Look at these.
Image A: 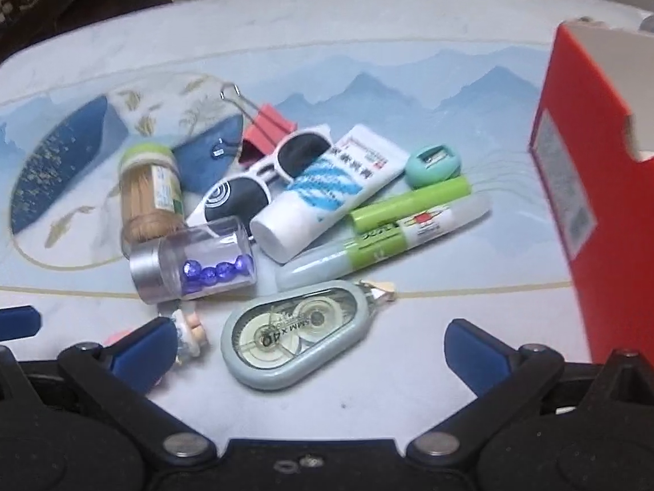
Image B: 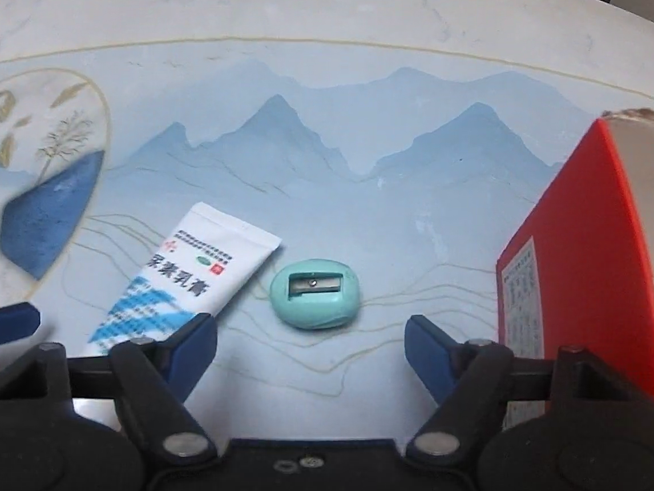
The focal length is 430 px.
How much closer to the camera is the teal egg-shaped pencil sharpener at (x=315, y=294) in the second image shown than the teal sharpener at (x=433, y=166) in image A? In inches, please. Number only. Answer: 3.7
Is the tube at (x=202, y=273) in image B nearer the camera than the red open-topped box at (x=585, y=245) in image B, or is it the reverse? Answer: red open-topped box
